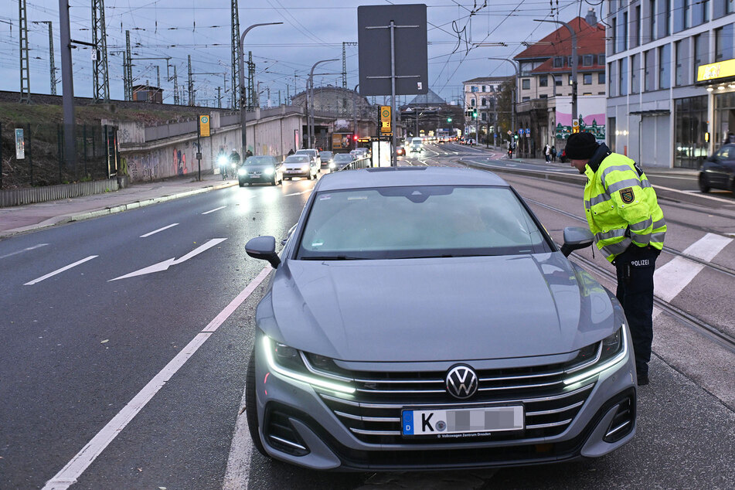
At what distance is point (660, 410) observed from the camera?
477 centimetres

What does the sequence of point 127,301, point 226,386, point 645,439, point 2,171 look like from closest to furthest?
1. point 645,439
2. point 226,386
3. point 127,301
4. point 2,171

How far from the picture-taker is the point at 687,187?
28.5 m

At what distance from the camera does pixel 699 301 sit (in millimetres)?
8344

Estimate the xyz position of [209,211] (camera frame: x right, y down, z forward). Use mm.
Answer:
(-4333, -924, 22141)

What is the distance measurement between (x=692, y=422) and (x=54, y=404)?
153 inches

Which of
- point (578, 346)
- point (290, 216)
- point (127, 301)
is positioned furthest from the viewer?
point (290, 216)

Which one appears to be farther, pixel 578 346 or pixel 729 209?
pixel 729 209

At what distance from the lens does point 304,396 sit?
345 cm

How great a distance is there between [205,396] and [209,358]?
100 centimetres

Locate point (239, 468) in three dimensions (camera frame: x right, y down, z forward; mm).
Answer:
(-634, 1105, 3979)

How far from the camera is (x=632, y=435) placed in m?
3.69

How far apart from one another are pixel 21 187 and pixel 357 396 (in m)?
24.6

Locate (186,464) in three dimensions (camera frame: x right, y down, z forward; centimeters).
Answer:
(-91, 111, 407)

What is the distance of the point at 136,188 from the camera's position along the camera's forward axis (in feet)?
113

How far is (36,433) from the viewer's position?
4.59 metres

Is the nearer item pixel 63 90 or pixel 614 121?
pixel 63 90

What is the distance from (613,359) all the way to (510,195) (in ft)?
6.70

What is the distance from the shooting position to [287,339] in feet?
11.8

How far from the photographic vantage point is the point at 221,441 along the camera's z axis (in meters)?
4.38

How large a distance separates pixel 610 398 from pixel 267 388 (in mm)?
1513

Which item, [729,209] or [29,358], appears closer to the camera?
[29,358]

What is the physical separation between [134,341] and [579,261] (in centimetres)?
690
